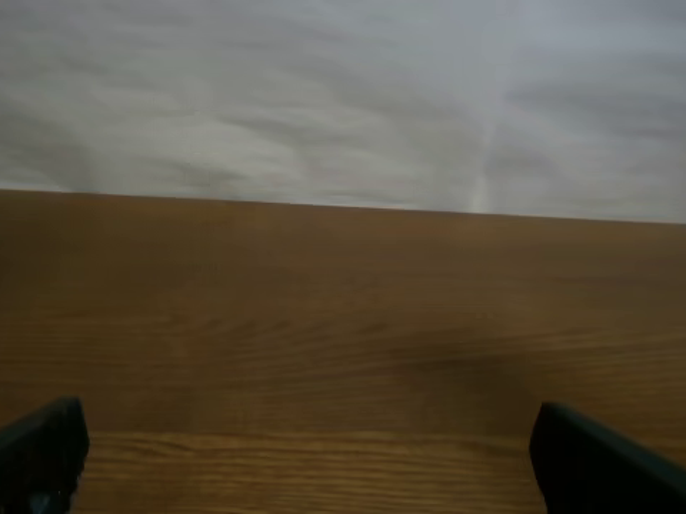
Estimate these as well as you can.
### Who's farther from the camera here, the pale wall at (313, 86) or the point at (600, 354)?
Of the pale wall at (313, 86) and the point at (600, 354), the camera is farther from the pale wall at (313, 86).

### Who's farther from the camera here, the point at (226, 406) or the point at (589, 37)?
Of the point at (226, 406) and the point at (589, 37), the camera is farther from the point at (589, 37).

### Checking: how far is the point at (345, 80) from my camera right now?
The point at (345, 80) has a depth from the camera of 57.5 centimeters.

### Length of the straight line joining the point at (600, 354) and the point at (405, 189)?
A straight line from the point at (600, 354) to the point at (405, 189) would be 32.6 centimeters long.

